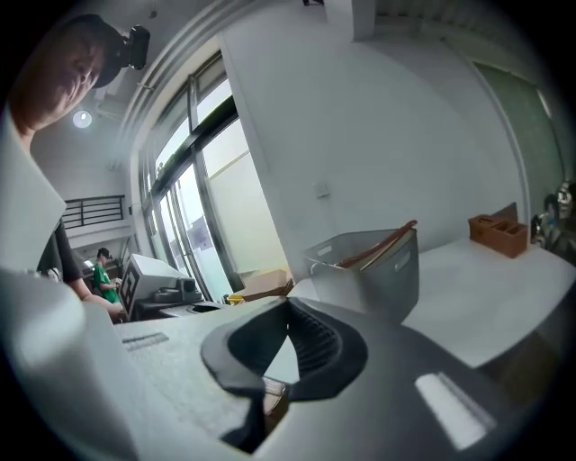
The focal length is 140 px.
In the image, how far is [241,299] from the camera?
108.2cm

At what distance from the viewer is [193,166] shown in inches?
59.82

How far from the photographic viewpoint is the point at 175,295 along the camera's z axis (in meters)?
0.130

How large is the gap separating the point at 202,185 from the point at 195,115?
4.106 ft

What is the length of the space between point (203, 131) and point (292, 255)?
1.876 meters

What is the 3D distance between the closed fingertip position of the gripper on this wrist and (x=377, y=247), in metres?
0.340

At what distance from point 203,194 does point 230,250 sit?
80.5 centimetres

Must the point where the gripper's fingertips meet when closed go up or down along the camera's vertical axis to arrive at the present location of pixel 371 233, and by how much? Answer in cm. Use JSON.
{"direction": "up", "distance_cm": 3.3}

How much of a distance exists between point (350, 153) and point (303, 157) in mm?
286

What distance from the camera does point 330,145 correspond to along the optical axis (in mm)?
732

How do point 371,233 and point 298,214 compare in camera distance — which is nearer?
point 371,233

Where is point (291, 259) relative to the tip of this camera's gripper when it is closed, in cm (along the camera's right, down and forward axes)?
(2.5, 16.7, 82.5)

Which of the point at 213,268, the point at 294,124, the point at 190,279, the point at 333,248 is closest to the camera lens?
the point at 190,279

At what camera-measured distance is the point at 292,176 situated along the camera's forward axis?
0.838 metres

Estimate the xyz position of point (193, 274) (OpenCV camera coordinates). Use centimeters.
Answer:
(-156.3, 75.2, 189.5)

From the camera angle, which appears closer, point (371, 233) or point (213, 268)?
point (371, 233)

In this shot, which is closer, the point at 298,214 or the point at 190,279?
the point at 190,279

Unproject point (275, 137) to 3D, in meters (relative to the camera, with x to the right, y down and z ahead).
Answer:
(-0.087, -0.624, 0.827)

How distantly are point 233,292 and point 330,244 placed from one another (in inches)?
61.95

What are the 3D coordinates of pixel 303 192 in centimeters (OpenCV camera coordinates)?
(9.6, -22.7, 83.3)

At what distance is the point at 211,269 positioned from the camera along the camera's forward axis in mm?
1773

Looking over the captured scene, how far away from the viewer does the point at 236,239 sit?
5.032ft

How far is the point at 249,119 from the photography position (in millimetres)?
863

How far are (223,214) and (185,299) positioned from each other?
5.131ft

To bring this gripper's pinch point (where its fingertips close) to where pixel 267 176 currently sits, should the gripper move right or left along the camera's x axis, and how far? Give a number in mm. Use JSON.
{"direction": "left", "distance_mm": 135}

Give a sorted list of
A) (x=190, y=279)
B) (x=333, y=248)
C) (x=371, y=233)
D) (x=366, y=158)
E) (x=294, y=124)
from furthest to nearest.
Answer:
1. (x=294, y=124)
2. (x=366, y=158)
3. (x=333, y=248)
4. (x=371, y=233)
5. (x=190, y=279)

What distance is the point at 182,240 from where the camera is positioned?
186.0 cm
